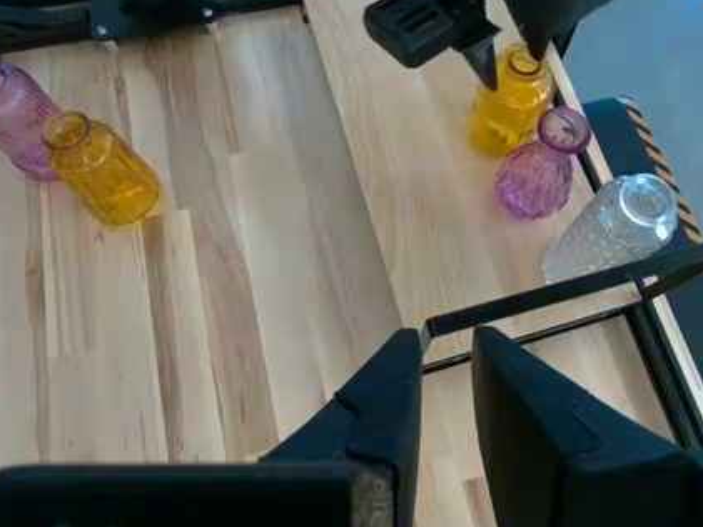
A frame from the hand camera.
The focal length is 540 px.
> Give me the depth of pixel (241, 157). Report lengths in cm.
Approx. 53.7 centimeters
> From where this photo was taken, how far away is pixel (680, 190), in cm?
Approx. 144.8 centimeters
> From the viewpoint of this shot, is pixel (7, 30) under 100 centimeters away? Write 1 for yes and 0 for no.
1
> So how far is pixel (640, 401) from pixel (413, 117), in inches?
Approx. 12.6 inches
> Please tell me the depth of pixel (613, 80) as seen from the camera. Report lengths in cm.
Approx. 158.7 centimeters
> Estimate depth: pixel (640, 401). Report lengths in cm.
Approx. 44.2 centimeters
